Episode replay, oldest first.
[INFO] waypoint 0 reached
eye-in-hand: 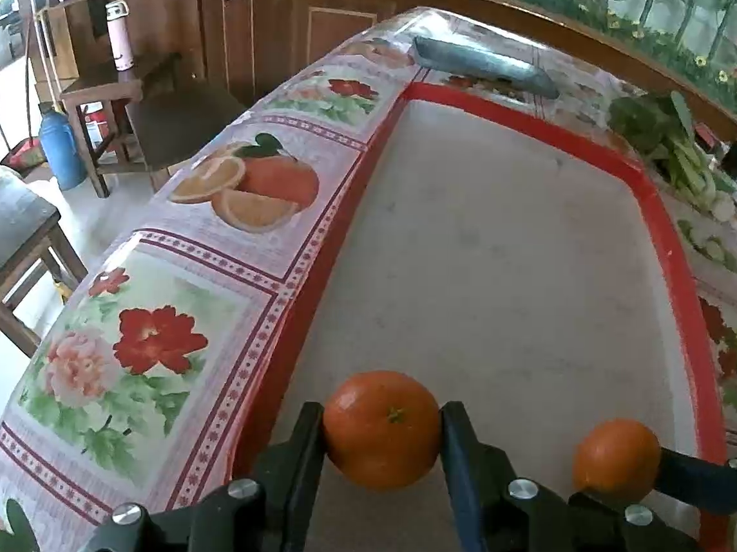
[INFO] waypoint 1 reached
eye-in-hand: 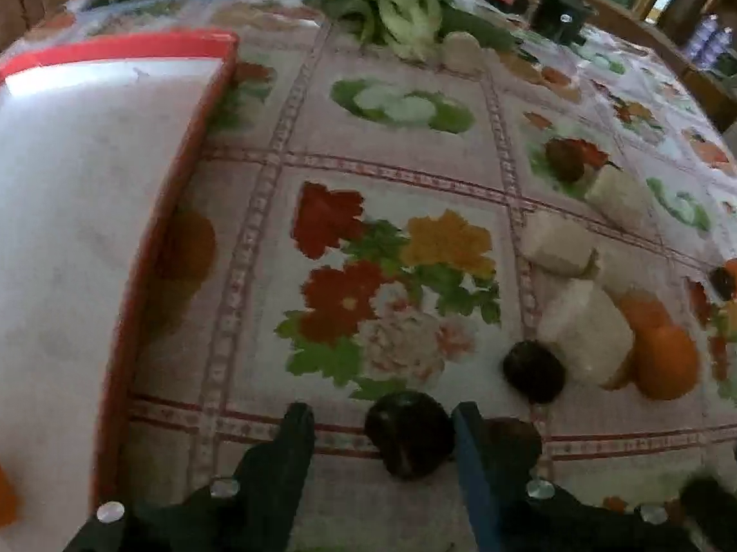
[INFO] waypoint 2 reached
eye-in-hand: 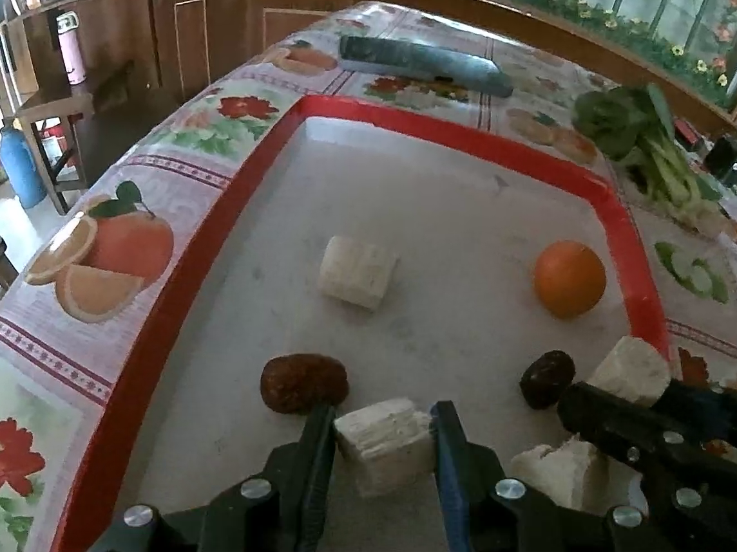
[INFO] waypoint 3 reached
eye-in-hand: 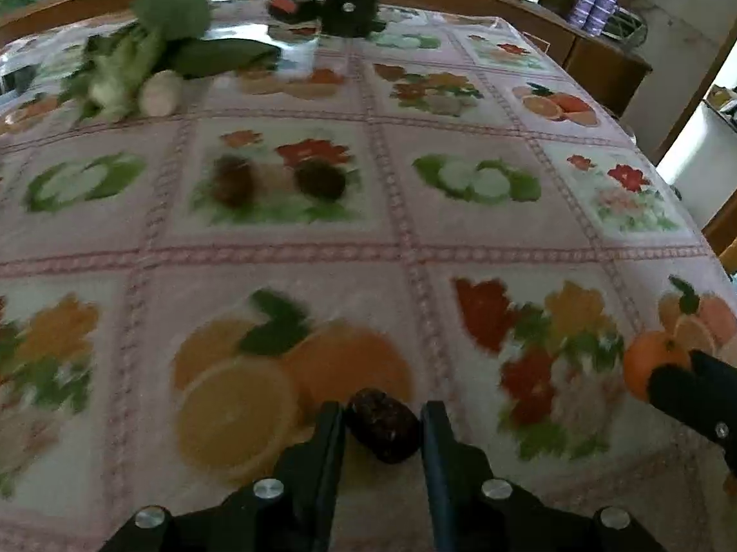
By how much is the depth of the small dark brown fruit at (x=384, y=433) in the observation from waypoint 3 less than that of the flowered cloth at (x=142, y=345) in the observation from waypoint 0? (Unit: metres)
0.031 m
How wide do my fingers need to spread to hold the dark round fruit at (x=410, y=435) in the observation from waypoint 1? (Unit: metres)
0.025 m
